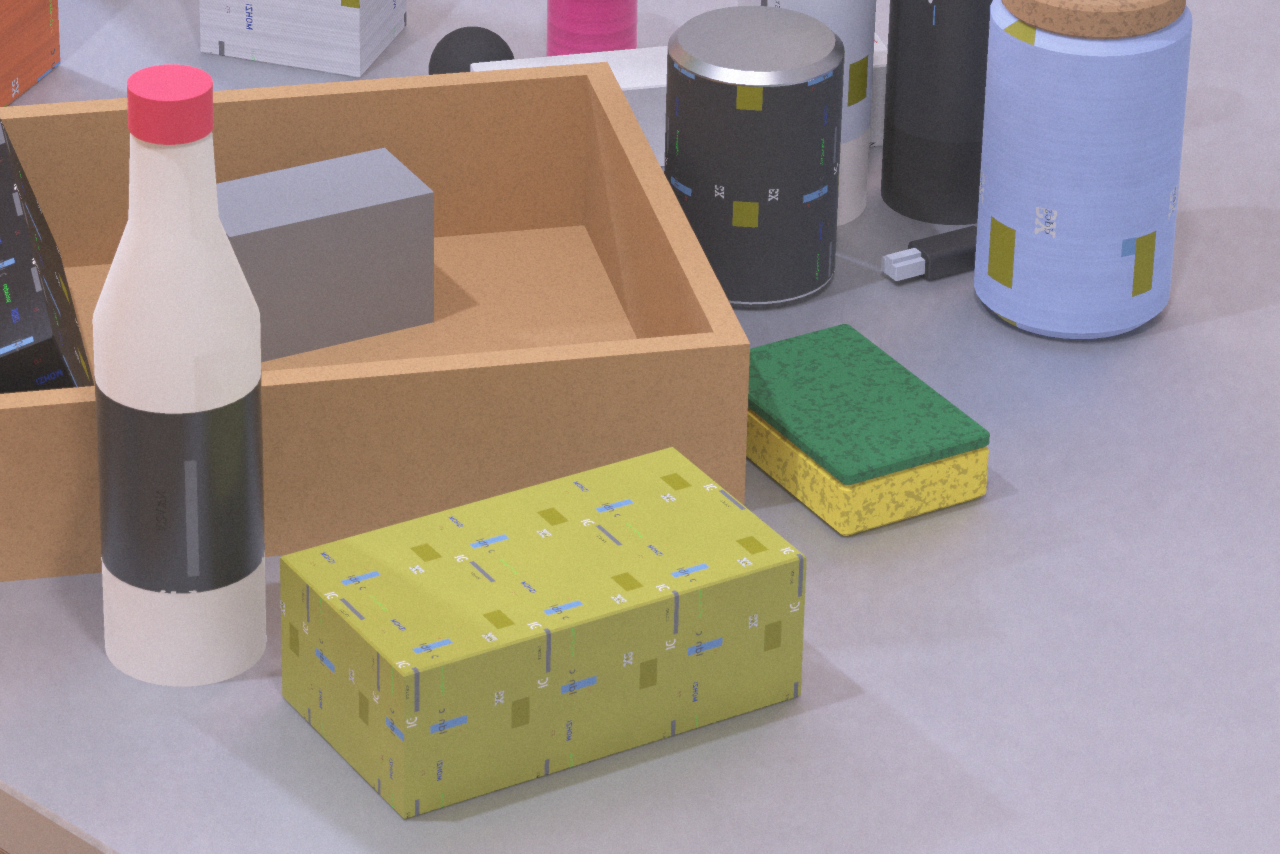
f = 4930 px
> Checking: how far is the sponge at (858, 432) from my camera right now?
Around 193cm.
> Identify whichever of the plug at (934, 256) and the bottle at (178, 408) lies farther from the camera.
The plug.
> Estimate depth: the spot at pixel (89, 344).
Around 204cm.
